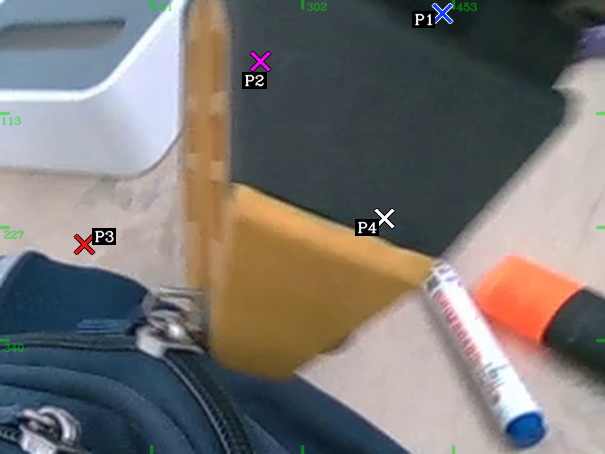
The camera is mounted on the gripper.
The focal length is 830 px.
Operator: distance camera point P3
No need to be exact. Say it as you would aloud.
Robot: Four hundred fifty-two millimetres
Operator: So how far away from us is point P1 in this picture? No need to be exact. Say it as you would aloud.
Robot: One hundred thirty-three millimetres
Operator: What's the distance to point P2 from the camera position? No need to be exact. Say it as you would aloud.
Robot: One hundred twenty-three millimetres
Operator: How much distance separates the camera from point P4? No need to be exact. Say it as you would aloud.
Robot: One hundred thirty millimetres
